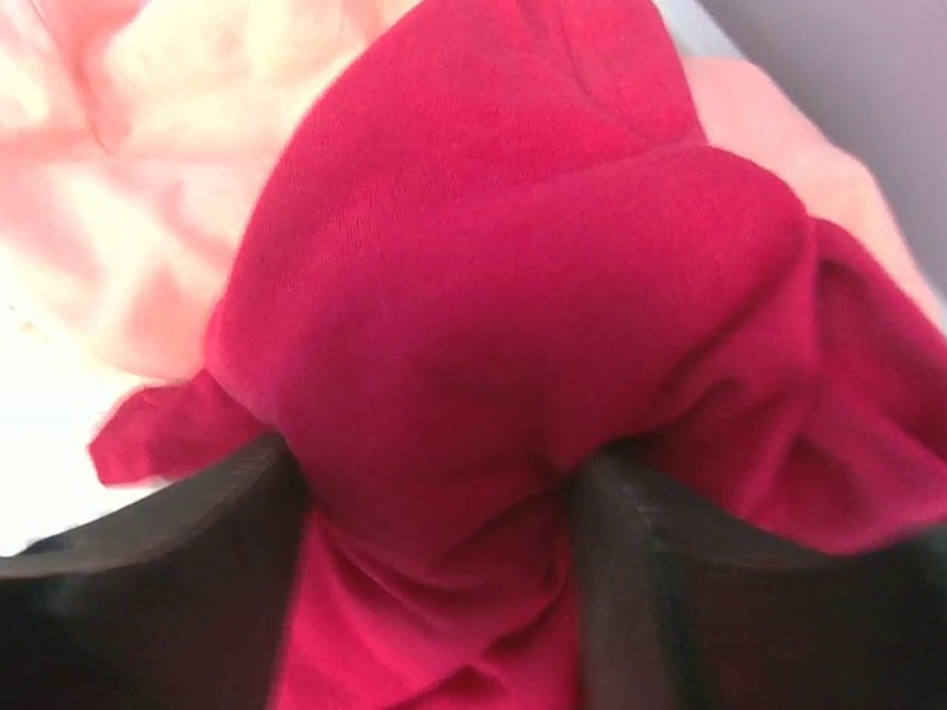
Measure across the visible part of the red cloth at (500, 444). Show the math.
Physical size ≈ 11.8 cm
Opposite edges: (297, 602), (804, 210)
Size in the image = √((804 - 297)² + (602 - 210)²) = 641 px
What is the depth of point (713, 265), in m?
0.10
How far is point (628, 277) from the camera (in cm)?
10.1
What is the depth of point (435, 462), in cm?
10.8
